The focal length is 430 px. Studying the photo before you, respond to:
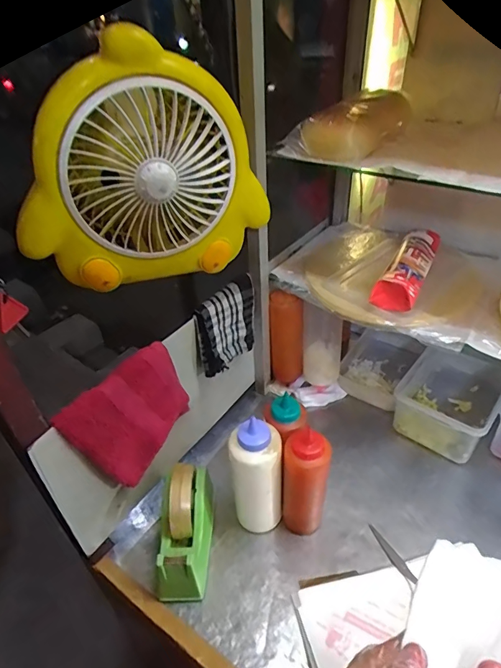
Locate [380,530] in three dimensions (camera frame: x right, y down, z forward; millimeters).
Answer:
(193, 290, 630)

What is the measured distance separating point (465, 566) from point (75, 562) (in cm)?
191.6

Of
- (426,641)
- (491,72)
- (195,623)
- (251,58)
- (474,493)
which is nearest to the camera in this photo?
(426,641)

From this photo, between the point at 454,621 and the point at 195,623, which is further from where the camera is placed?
the point at 195,623

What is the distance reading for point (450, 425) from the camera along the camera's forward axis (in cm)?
68.8

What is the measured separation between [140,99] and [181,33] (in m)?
0.090

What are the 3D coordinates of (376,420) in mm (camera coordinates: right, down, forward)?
(229, 157, 770)

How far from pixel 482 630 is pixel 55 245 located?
51.2 cm

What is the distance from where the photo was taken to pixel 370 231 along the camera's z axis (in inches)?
31.62

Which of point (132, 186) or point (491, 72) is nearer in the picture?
point (132, 186)

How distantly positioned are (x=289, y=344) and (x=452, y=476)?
1.121 ft

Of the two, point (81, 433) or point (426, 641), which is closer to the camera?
point (426, 641)

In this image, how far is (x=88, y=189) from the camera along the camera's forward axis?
1.413 feet

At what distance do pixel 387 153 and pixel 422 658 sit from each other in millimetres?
529

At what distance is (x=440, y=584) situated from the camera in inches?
13.11

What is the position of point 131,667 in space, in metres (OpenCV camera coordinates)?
(-0.373, 1.044, 1.332)

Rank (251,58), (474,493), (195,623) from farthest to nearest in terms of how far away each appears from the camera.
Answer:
1. (474,493)
2. (195,623)
3. (251,58)

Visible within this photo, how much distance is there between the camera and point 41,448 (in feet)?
1.473

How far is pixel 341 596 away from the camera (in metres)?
0.553

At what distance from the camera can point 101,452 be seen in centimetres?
51.1

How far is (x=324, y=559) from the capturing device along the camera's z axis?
595mm

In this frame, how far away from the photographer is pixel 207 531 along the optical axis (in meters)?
0.590

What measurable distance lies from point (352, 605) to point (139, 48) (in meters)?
0.663
